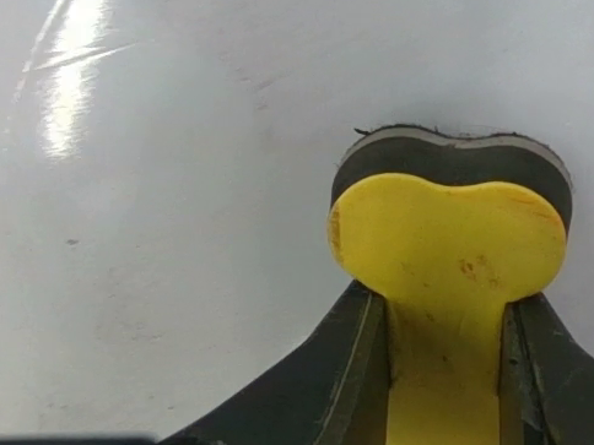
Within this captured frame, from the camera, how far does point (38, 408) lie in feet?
0.57

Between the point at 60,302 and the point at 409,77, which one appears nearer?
the point at 409,77

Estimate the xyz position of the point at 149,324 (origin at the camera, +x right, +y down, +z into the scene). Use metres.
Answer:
(-0.028, 0.020, 0.164)

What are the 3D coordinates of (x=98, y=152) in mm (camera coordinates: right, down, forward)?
(-34, -13, 149)

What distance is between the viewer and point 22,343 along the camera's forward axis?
0.17 m

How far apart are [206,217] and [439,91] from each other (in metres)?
0.05

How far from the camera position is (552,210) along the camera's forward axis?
11.4 cm

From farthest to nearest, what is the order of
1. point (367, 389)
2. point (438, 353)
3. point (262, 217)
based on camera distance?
point (262, 217) > point (438, 353) > point (367, 389)

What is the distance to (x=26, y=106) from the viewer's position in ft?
0.48

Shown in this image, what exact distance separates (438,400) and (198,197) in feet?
0.19

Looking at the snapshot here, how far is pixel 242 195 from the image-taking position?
152mm

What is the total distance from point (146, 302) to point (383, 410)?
5.5cm

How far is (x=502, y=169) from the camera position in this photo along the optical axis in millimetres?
118

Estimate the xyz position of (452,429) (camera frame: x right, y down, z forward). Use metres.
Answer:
(0.028, 0.036, 0.136)

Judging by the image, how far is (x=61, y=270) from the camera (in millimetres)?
160

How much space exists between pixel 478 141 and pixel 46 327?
92 mm

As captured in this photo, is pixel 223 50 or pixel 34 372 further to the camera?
pixel 34 372

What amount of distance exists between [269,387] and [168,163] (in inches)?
2.46

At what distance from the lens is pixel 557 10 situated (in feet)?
0.44

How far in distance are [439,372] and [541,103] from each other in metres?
0.05

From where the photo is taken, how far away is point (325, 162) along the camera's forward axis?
0.489 ft

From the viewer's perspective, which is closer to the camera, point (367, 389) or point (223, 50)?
point (367, 389)

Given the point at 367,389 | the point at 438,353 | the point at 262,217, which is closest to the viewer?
the point at 367,389
